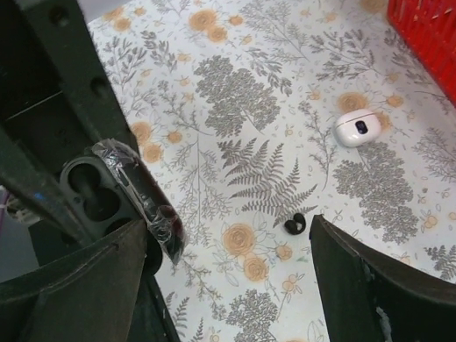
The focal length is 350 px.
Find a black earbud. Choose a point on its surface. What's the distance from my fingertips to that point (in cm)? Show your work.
Where the fingertips would meet: pixel (228, 226), depth ≈ 14.9 cm
Black earbud: pixel (295, 226), depth ≈ 41.2 cm
Ahead = object depth - fingertip depth = 41.2 - 14.9 = 26.3 cm
Right of the fingertips ≈ 7.7 cm
Down from the fingertips ≈ 3.4 cm
Total distance = √(ahead² + right² + down²) = √(26.3² + 7.7² + 3.4²) = 27.6 cm
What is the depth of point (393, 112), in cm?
45.2
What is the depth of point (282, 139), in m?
0.463
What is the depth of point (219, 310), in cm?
40.1
